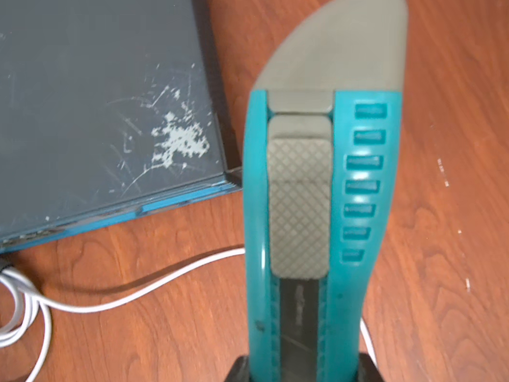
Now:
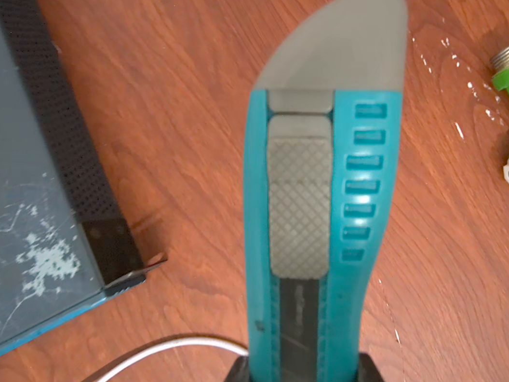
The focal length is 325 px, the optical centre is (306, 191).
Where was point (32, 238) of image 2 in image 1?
[170, 117]
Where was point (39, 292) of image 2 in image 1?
[166, 164]
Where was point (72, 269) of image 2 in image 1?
[201, 150]
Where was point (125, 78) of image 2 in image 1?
[259, 11]
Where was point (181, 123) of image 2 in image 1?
hidden
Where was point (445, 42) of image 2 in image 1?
out of view
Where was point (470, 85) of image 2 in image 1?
out of view
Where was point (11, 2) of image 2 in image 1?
out of view
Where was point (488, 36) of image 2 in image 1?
out of view
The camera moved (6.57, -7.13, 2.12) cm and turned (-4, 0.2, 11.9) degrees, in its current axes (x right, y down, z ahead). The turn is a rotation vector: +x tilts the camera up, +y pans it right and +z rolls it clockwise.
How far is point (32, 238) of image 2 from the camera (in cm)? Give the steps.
Match in image 1: (170, 117)
Lens distortion: small, but non-square pixels can throw off triangulation
Depth by eye ≈ 20.2 cm
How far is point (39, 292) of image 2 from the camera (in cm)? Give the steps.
Match in image 1: (166, 164)
Lens distortion: small, but non-square pixels can throw off triangulation
Depth by eye ≈ 20.0 cm
